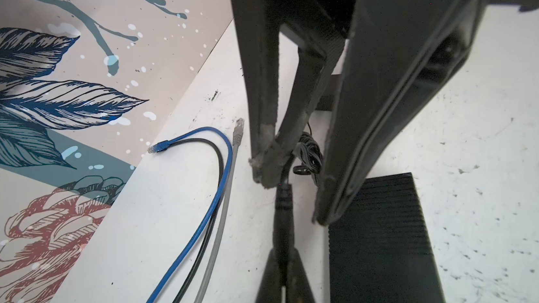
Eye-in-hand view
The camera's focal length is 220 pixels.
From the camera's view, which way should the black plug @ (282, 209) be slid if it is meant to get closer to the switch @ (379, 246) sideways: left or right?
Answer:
Right
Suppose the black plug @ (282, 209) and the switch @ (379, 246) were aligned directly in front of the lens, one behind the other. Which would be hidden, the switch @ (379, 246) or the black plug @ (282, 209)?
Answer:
The switch
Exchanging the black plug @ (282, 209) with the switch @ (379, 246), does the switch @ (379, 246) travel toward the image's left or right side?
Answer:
Left
